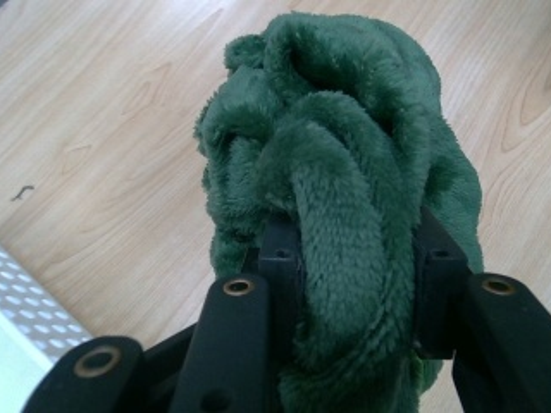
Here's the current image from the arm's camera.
Hey, which is nearer the camera, point (57, 265) or the cloth at (346, 190)? Answer in a sentence.
The cloth at (346, 190) is in front.

Who is nearer to the camera, point (345, 195) or point (121, 202)? Answer in a sentence.
I'd say point (345, 195).

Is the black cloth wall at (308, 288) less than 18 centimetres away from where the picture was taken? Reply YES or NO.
I can't find the black cloth wall in this picture.

